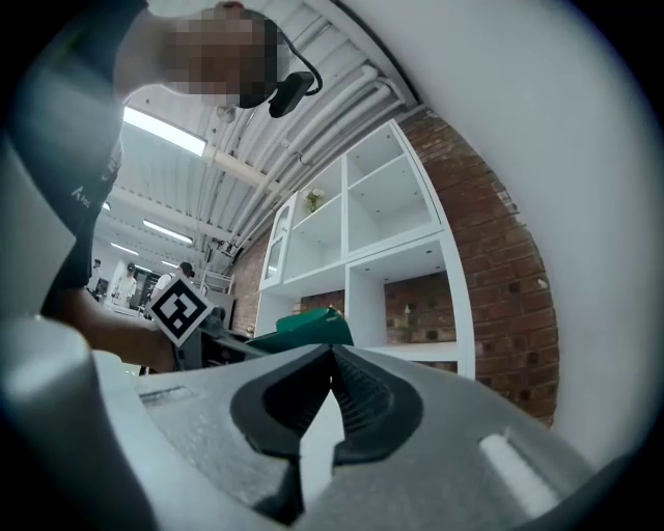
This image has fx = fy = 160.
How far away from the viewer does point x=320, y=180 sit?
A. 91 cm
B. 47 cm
A
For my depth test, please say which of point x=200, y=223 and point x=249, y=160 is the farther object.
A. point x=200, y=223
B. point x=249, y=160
A
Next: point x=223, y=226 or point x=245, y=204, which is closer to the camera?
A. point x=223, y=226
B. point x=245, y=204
B
